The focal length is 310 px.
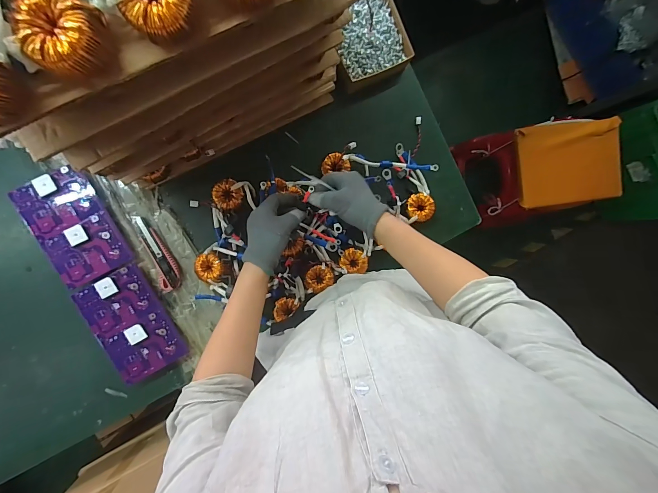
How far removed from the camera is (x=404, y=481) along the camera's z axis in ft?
0.693

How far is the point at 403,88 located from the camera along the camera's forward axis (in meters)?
0.641

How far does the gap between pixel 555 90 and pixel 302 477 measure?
5.896 ft

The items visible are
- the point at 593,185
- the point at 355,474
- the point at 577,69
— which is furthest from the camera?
the point at 577,69

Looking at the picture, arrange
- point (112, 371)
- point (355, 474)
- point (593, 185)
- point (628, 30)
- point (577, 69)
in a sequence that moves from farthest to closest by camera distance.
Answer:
point (577, 69), point (628, 30), point (593, 185), point (112, 371), point (355, 474)

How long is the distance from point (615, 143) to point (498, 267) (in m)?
0.721

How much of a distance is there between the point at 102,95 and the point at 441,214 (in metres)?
0.601

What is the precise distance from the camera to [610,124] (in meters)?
0.928

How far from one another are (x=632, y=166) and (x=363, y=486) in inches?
65.39

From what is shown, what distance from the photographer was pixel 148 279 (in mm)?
592

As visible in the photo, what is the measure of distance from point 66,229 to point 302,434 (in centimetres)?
55.7

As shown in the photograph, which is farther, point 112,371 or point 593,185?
point 593,185

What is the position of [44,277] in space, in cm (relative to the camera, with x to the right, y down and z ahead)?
(-52.4, 5.7, 57.2)

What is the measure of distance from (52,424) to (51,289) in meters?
0.269

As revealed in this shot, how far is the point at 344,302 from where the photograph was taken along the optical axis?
407mm

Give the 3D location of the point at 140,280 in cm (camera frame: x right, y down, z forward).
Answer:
(-35.3, 6.4, 58.2)

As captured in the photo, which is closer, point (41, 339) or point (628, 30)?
point (41, 339)

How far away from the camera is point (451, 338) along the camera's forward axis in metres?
0.316

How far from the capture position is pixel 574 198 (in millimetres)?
908

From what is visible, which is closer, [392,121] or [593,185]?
[392,121]

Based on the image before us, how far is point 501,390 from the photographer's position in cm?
25.3

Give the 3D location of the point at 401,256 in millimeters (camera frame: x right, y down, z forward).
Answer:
(107, 15, 456)

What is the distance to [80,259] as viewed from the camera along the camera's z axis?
56.2 cm
